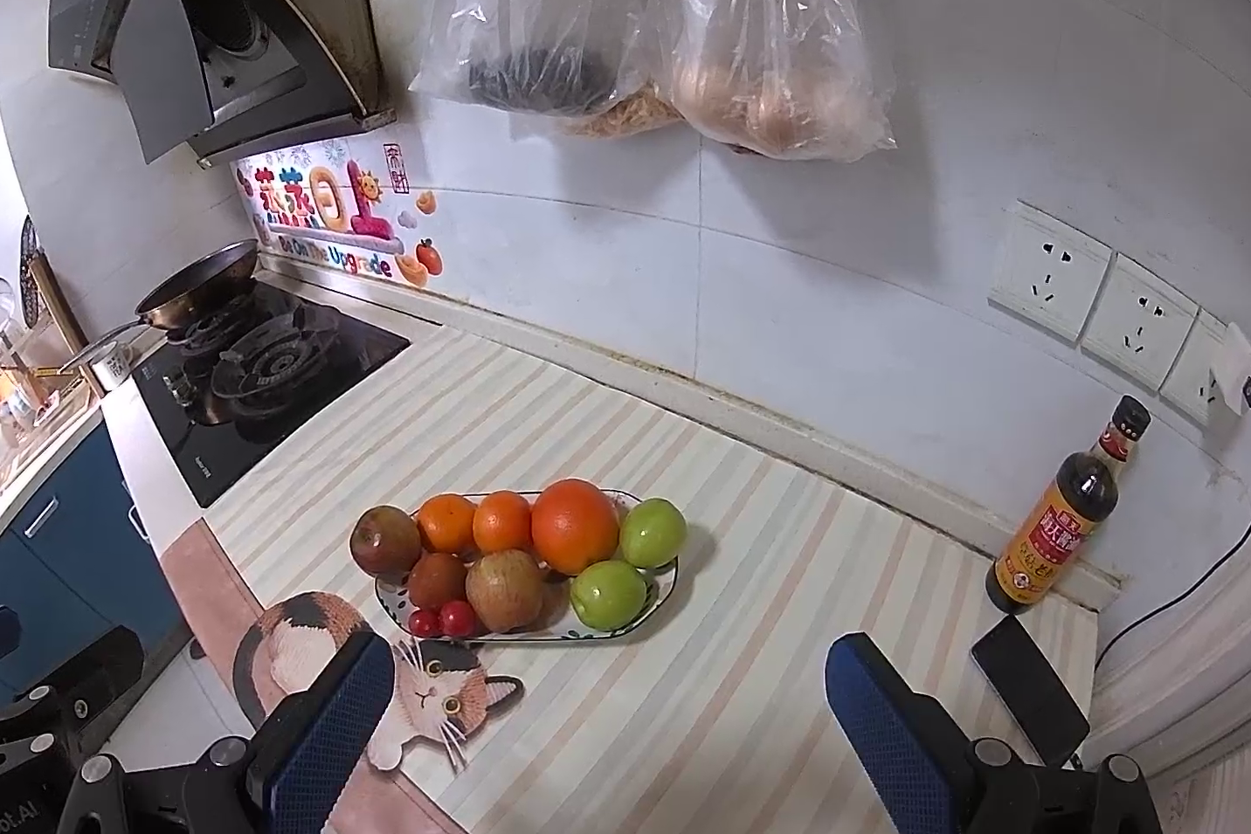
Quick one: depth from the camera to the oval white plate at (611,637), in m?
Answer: 0.415 metres
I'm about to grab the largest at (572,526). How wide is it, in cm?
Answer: 7.6 centimetres
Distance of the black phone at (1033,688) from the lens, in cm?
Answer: 35.4 centimetres
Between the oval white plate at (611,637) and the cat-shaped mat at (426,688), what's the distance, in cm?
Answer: 16.7 centimetres
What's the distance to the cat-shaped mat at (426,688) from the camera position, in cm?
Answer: 42.0 centimetres
